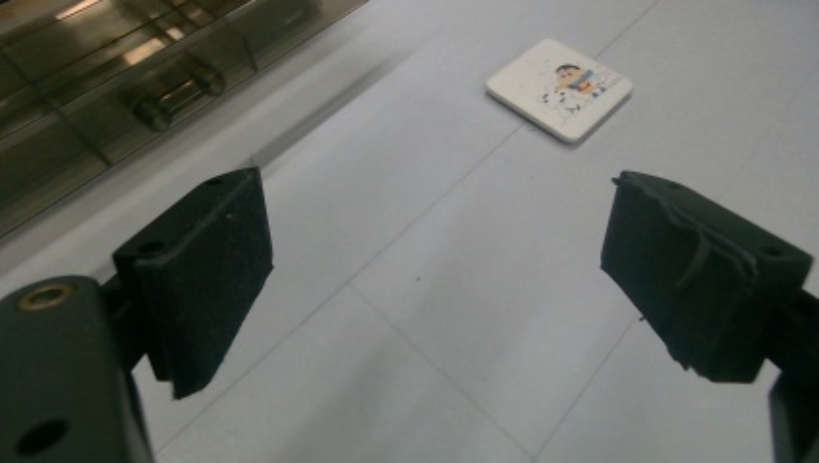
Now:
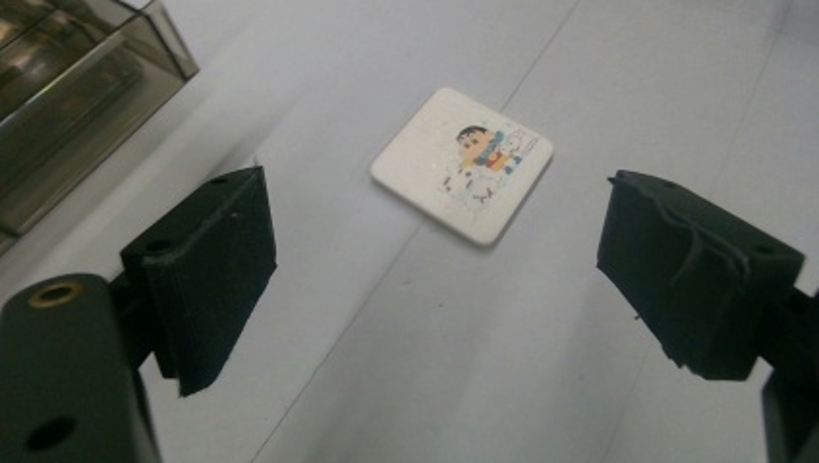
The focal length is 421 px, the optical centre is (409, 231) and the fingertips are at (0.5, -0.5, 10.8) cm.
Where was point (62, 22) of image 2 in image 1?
out of view
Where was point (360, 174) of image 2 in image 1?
[478, 86]
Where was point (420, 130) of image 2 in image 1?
[527, 62]
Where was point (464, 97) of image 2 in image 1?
[564, 46]
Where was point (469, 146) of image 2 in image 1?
[564, 76]
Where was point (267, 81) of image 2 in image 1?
[410, 24]
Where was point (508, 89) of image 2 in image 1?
[601, 46]
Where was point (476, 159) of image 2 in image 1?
[569, 85]
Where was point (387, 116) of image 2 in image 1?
[501, 53]
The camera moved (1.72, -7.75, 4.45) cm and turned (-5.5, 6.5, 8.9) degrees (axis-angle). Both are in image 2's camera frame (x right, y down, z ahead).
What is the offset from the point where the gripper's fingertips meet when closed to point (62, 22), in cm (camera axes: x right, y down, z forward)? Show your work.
Match in image 1: out of view, so can't triangulate
Estimated depth ~ 16.2 cm
Right of the camera ~ -13.5 cm
Down from the camera ~ -8.2 cm
From the fingertips = (right, down, depth) - fingertips = (-13.5, -8.2, 16.2) - (0.5, -0.5, 10.8) = (-14.0, -7.7, 5.4) cm
Is that point where the fingertips would close? no
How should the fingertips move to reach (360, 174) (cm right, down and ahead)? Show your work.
Match in image 1: (478, 86)
Lens distortion: small
Corrected for the turn = (478, 86) rotated by (5.5, -6.5, -8.9) degrees = (405, 35)
Disparity in y = 35 - 174 = -139 px
Pixels from centre = 35 - 231 = -196 px
Depth = (focal length * move down - pixels from centre * move ahead) / disparity = (421 * (-7.75) - (-196) * 4.45) / (-139) = (-3262.75 - (-872.2)) / (-139) = -2390.55 / (-139) = 17.2 cm
Right of the camera = (x - centre x) * depth / focal length = (360 - 409) * 17.2 / 421 = -2.0 cm
Down from the camera = (y - centre y) * depth / focal length = (174 - 231) * 17.2 / 421 = -2.3 cm
From the fingertips = (right, down, depth) - fingertips = (-2.0, -2.3, 17.2) - (0.5, -0.5, 10.8) = (-2.5, -1.8, 6.4) cm
Is that point where the fingertips would close? no
